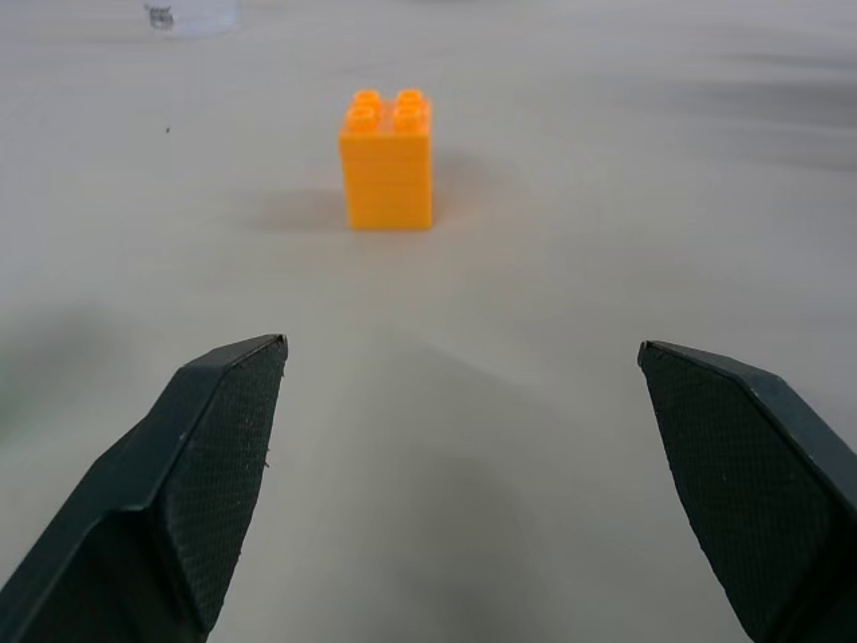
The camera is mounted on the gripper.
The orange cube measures 3cm across.
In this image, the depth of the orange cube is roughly 19cm.
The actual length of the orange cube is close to 5cm.
